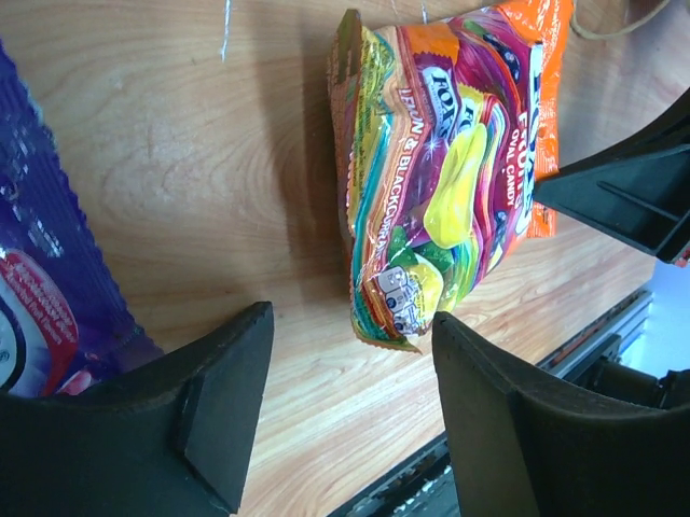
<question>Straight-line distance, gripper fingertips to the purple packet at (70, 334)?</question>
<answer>0.08m</answer>
